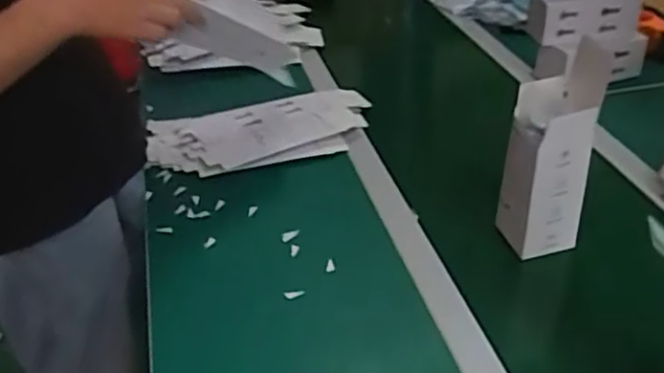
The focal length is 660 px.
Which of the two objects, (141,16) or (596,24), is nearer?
(141,16)

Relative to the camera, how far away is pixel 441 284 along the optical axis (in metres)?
0.791

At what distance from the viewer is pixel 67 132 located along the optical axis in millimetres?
756

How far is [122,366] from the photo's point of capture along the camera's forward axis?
101.1 centimetres

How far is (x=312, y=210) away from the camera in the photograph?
87.0 centimetres

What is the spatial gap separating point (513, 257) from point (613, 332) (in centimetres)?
14.1

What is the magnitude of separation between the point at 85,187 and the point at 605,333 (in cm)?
62.7

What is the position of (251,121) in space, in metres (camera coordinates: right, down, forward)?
(-0.123, -0.098, 1.010)

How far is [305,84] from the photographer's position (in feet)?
3.660

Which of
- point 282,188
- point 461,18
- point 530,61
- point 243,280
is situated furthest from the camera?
point 461,18

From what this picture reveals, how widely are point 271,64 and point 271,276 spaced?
293 mm

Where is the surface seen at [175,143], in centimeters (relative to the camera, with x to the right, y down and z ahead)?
(-23.4, -6.4, 99.5)

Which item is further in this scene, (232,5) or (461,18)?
(461,18)

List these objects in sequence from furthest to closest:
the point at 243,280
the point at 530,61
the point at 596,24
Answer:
the point at 530,61 > the point at 596,24 > the point at 243,280

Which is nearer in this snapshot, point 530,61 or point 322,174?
point 322,174

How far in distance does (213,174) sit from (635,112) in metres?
0.711

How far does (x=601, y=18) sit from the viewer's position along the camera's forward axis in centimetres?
112.7

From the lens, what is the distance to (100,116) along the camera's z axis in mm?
775

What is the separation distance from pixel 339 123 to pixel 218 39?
261 mm

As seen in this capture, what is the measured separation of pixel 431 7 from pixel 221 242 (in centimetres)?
88.8

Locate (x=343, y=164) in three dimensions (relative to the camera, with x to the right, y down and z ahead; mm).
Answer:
(16, -33, 964)

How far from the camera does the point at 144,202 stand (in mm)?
922

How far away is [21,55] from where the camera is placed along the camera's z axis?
2.362ft
